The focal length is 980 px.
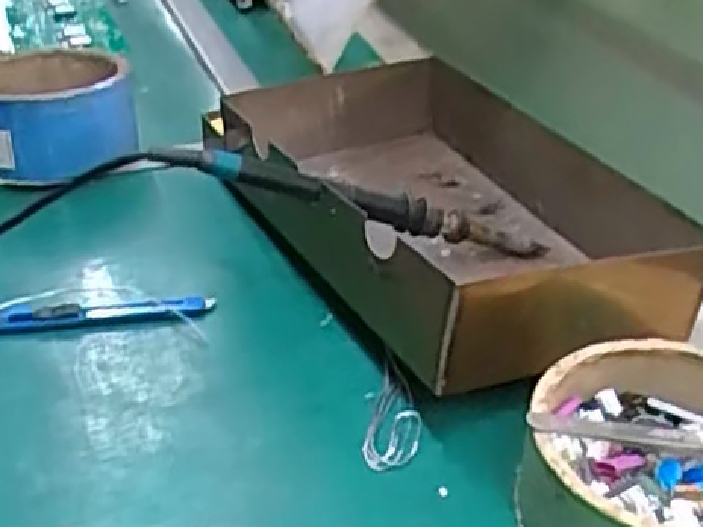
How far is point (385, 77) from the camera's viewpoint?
0.693 metres

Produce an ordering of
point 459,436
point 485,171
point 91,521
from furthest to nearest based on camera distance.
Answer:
1. point 485,171
2. point 459,436
3. point 91,521

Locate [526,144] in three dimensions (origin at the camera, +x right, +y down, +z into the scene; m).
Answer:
(0.108, -0.074, 0.611)

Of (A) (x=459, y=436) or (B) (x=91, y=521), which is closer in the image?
(B) (x=91, y=521)

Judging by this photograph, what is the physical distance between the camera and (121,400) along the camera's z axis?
489 mm

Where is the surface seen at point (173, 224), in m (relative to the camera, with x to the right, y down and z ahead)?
(-0.113, -0.025, 0.622)

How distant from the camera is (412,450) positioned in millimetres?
463

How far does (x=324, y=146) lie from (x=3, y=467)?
33.5 cm

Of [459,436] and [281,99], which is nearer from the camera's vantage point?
[459,436]

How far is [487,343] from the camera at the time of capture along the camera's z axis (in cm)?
46.0

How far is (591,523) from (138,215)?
37.8cm

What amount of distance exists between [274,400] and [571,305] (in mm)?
152

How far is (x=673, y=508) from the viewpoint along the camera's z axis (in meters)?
0.397

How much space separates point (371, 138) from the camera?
0.708 meters

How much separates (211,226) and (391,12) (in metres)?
0.353

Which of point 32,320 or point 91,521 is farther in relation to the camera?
point 32,320

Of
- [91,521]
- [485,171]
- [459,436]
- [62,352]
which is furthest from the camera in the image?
[485,171]

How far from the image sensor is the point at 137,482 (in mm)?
445

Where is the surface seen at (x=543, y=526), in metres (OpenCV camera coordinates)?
(0.077, 0.106, 0.399)

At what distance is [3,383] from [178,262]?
0.128 meters

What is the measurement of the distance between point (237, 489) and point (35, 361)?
154 millimetres

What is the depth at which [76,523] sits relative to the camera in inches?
16.59

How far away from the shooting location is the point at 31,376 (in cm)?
51.0
